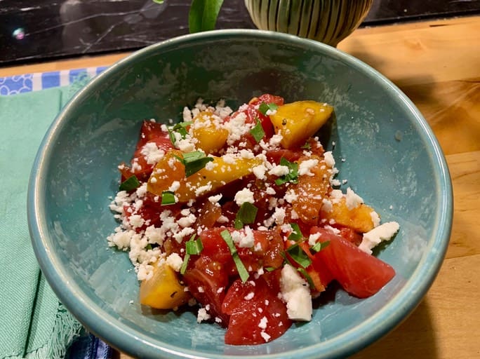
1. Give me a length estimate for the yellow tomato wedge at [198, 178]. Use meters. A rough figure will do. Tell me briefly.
In real life, the yellow tomato wedge at [198, 178] is about 0.05 meters long.
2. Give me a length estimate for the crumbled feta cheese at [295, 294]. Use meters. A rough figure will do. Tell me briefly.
In real life, the crumbled feta cheese at [295, 294] is about 0.02 meters long.
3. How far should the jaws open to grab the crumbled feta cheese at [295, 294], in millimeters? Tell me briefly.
Side to side, the width of the crumbled feta cheese at [295, 294] is about 11 millimeters.
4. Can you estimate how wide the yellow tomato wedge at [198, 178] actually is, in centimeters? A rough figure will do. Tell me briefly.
To fit around the yellow tomato wedge at [198, 178], the fingers should spread 2 centimeters.
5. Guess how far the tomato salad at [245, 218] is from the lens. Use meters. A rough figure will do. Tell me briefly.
The distance between the lens and the tomato salad at [245, 218] is 0.30 meters.
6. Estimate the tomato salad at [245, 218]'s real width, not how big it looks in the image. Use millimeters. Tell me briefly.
The tomato salad at [245, 218] is roughly 123 millimeters across.
